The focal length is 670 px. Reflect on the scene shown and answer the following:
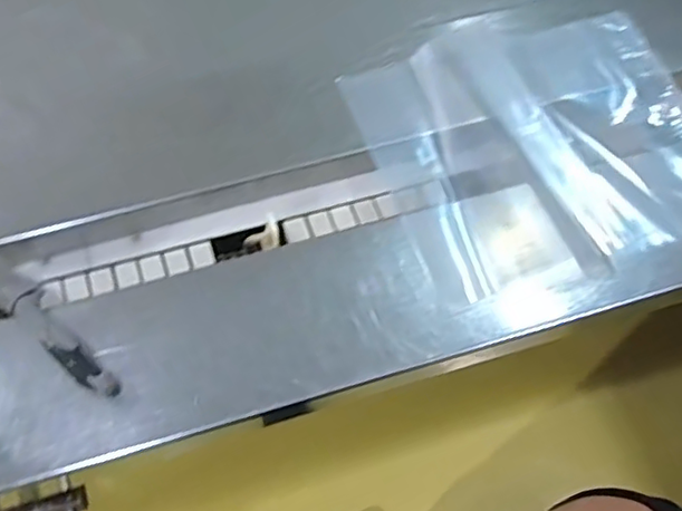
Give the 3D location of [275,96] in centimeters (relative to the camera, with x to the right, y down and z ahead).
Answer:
(-12.1, -28.2, 128.5)

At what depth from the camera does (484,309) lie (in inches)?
25.15

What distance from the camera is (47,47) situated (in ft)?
3.861

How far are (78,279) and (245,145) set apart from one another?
25.91 inches

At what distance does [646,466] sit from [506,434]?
13.14 inches

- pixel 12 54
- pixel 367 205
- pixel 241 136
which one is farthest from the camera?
pixel 241 136

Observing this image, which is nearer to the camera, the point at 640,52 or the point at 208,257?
the point at 208,257

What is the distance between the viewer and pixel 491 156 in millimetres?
721

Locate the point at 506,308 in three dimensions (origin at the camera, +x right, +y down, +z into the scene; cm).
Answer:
(15.7, 5.3, 64.2)

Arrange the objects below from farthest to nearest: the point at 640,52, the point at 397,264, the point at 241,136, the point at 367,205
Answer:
the point at 241,136, the point at 640,52, the point at 367,205, the point at 397,264

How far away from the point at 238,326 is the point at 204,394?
71 millimetres

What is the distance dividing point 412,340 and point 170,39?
2.808ft

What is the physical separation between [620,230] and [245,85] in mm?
800

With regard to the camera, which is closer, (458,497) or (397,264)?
(397,264)

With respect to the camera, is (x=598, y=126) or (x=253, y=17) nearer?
(x=598, y=126)

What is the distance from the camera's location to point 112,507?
4.421 ft

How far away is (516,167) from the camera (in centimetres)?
71.0

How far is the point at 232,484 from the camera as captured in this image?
57.05 inches

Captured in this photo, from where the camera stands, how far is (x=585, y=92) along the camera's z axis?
77.3 centimetres

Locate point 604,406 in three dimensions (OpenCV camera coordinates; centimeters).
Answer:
(60.2, 35.0, 150.9)

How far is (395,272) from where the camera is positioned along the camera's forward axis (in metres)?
0.644

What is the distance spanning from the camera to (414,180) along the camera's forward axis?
0.726m

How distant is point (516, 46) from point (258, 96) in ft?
1.915
